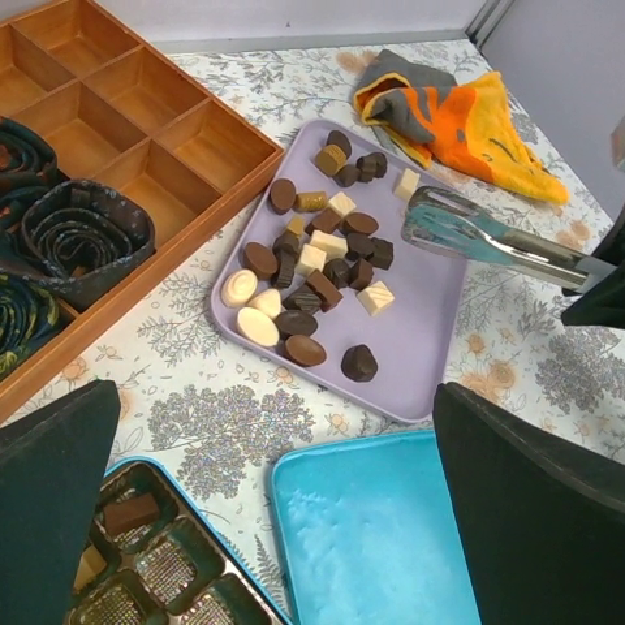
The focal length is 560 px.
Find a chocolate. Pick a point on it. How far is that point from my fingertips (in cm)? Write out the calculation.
Where the fingertips would meet: at (275, 389), depth ≈ 14.9 cm
Chocolate: at (302, 350), depth ≈ 46.1 cm
Ahead = object depth - fingertip depth = 46.1 - 14.9 = 31.2 cm
Right of the fingertips ≈ 1.7 cm
Down from the fingertips ≈ 0.8 cm
Total distance = √(ahead² + right² + down²) = √(31.2² + 1.7² + 0.8²) = 31.3 cm
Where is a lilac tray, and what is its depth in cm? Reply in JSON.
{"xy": [405, 335], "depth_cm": 52.6}
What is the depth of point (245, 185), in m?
0.489
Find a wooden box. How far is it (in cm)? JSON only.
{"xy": [56, 70], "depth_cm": 49.4}
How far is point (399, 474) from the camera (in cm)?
45.5
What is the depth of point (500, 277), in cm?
61.4
